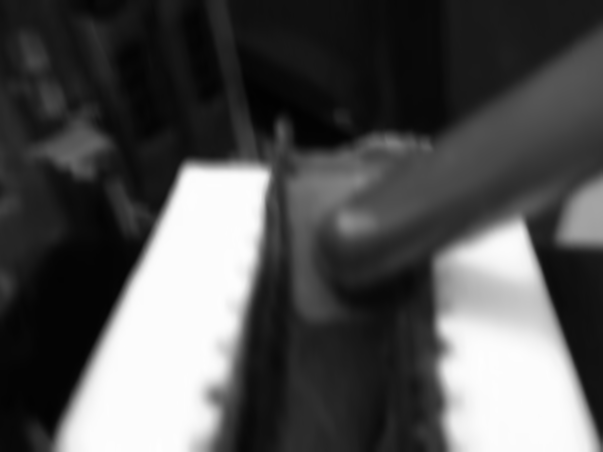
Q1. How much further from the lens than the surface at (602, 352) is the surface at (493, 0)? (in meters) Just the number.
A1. 0.400

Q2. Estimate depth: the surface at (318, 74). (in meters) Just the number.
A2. 0.603

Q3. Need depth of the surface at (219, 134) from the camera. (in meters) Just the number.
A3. 0.402

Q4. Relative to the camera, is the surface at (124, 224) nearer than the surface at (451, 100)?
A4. Yep.

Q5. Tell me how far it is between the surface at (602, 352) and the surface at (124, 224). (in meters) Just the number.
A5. 0.316

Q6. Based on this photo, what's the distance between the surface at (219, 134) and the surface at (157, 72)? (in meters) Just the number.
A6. 0.044

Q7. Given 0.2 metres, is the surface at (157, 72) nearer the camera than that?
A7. Nope.

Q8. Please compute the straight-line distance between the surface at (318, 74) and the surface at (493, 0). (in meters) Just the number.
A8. 0.149

